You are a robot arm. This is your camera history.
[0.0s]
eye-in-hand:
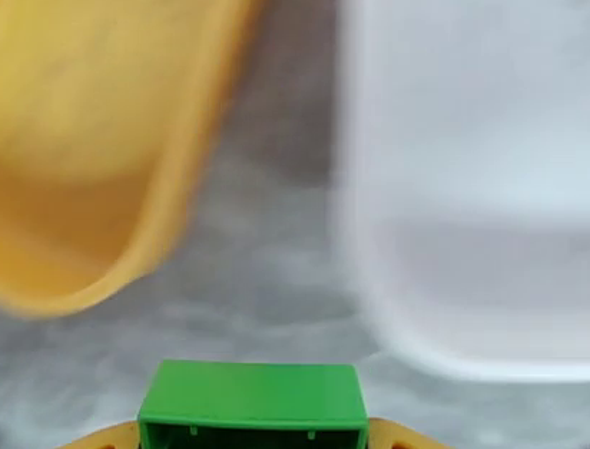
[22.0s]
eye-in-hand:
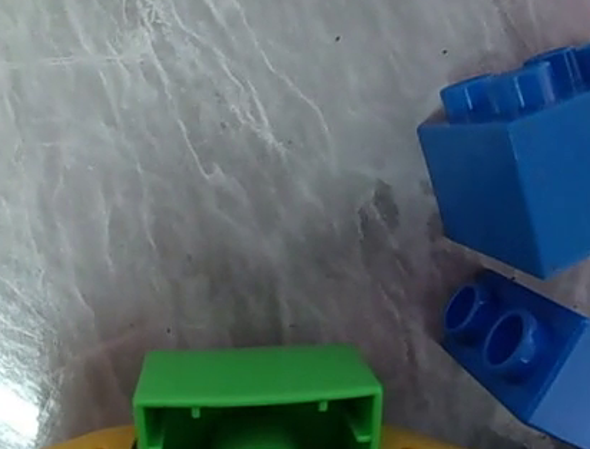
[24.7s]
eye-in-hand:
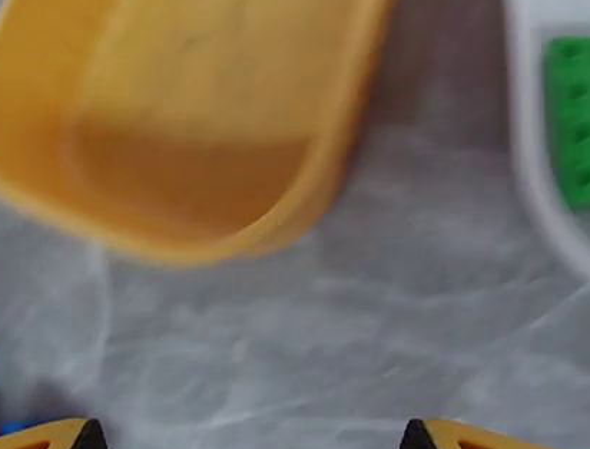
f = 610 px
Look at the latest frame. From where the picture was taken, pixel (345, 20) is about 9.9 in away.
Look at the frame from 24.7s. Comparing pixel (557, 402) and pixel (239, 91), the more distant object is pixel (239, 91).
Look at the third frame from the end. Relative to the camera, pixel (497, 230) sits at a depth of 9.3 in.
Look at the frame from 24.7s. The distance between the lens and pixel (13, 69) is 9.5 in.
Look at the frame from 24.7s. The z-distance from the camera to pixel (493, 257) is 8.7 in.
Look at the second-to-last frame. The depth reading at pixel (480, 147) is 2.9 in.
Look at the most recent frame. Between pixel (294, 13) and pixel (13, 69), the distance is 5.1 in.
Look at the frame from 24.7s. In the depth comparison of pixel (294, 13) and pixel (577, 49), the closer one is pixel (577, 49).
